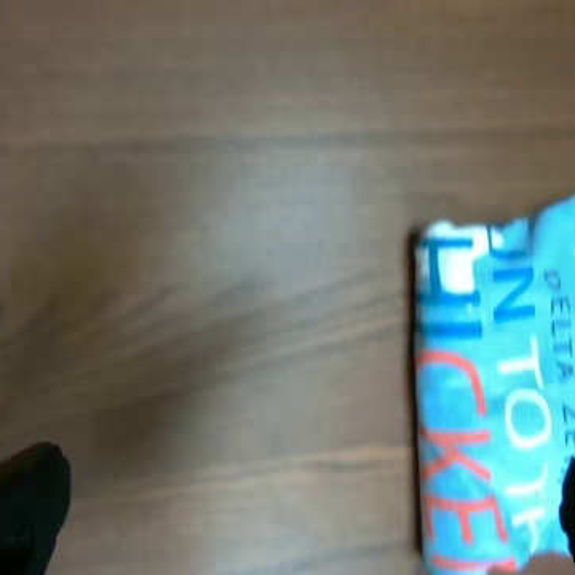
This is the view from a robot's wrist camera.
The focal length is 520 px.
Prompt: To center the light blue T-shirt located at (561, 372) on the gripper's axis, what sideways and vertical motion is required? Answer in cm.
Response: 16.2 right; 13.1 down

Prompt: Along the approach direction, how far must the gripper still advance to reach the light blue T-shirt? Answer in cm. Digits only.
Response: 21.7

